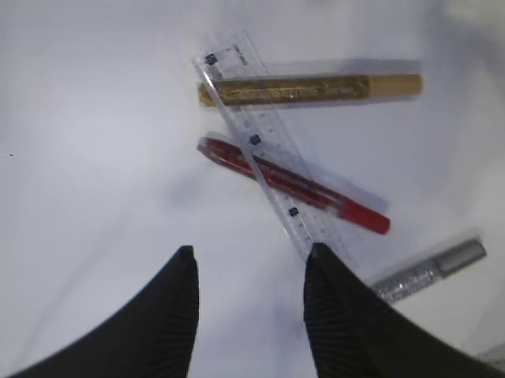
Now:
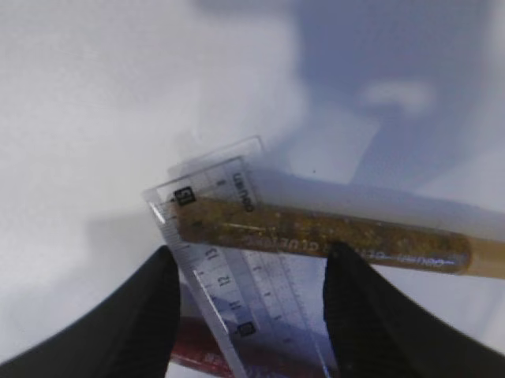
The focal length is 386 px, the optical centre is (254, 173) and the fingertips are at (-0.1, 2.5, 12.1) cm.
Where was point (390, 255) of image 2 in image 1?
[321, 92]
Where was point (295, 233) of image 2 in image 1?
[265, 88]
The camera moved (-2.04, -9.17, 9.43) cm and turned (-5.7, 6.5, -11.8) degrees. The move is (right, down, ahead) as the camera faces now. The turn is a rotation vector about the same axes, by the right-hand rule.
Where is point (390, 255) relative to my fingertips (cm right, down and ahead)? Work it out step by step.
Same point in image 1: (321, 92)
Lens distortion: small
Corrected for the turn = (321, 92) rotated by (5.7, -6.5, 11.8) degrees = (297, 64)
Shift in y = 64 - 255 = -191 px
Pixels from centre = 64 - 173 = -109 px
Depth = (focal length * move down - pixels from centre * move ahead) / shift = (386 * (-9.17) - (-109) * 9.43) / (-191) = (-3539.62 - (-1027.87)) / (-191) = -2511.75 / (-191) = 13.2 cm
Right of the camera = (x - centre x) * depth / focal length = (390 - 254) * 13.2 / 386 = 4.7 cm
Down from the camera = (y - centre y) * depth / focal length = (255 - 173) * 13.2 / 386 = 2.8 cm
From the fingertips = (right, down, depth) - fingertips = (4.7, 2.8, 13.2) - (-0.1, 2.5, 12.1) = (4.8, 0.3, 1.1) cm
Between the fingers? maybe
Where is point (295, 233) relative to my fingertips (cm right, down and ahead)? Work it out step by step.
Same point in image 1: (265, 88)
Lens distortion: small
Corrected for the turn = (265, 88) rotated by (5.7, -6.5, 11.8) degrees = (243, 47)
Shift in y = 47 - 233 = -186 px
Pixels from centre = 47 - 173 = -126 px
Depth = (focal length * move down - pixels from centre * move ahead) / shift = (386 * (-9.17) - (-126) * 9.43) / (-186) = (-3539.62 - (-1188.18)) / (-186) = -2351.44 / (-186) = 12.6 cm
Right of the camera = (x - centre x) * depth / focal length = (295 - 254) * 12.6 / 386 = 1.3 cm
Down from the camera = (y - centre y) * depth / focal length = (233 - 173) * 12.6 / 386 = 2.0 cm
From the fingertips = (right, down, depth) - fingertips = (1.3, 2.0, 12.6) - (-0.1, 2.5, 12.1) = (1.4, -0.5, 0.5) cm
Between the fingers? maybe
